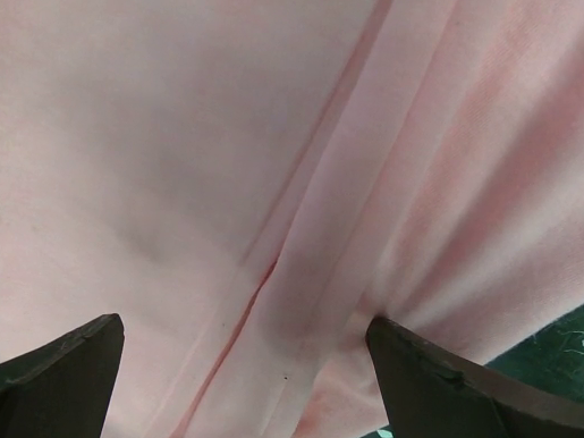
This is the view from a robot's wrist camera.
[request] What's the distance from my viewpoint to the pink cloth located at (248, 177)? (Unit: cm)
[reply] 13.4 cm
